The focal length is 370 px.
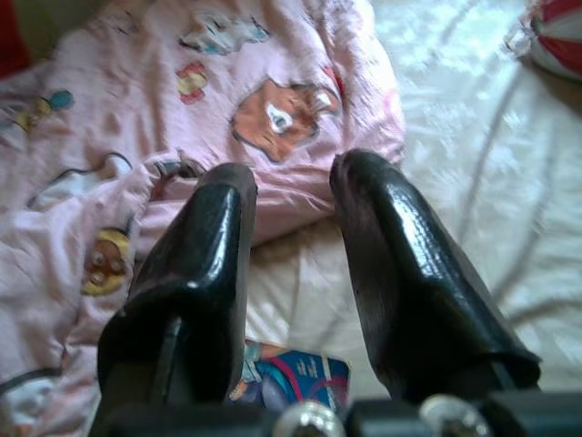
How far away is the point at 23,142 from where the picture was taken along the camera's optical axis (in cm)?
57.6

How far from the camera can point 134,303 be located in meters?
0.066

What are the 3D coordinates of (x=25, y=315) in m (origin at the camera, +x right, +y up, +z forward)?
(-0.251, -0.101, 0.349)

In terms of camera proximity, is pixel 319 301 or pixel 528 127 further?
pixel 528 127

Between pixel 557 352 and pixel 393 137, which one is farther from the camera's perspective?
pixel 393 137

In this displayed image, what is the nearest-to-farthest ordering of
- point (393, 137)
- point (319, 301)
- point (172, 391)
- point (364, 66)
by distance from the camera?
point (172, 391) → point (319, 301) → point (393, 137) → point (364, 66)

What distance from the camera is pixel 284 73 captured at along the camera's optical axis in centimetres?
67.7

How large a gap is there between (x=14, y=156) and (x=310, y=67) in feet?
1.651

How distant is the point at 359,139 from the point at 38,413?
471 mm

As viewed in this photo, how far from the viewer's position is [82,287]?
37.2 cm

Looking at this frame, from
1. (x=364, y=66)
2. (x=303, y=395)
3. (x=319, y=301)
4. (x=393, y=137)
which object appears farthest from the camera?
(x=364, y=66)

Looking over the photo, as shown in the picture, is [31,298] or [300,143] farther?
[300,143]

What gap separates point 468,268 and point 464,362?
0.062 feet

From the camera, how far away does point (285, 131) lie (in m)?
0.568

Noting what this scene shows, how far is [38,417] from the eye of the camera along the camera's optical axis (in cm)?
32.7

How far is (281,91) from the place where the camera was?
63.8 cm

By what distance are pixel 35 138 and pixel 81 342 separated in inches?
14.91

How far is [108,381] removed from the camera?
0.206ft

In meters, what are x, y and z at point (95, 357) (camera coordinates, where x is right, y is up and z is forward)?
(-0.188, -0.144, 0.357)

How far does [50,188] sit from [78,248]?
0.617 feet

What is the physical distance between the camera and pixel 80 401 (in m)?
0.337

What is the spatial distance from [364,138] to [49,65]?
1.984 feet

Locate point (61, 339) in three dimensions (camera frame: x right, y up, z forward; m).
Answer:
(-0.221, -0.126, 0.356)
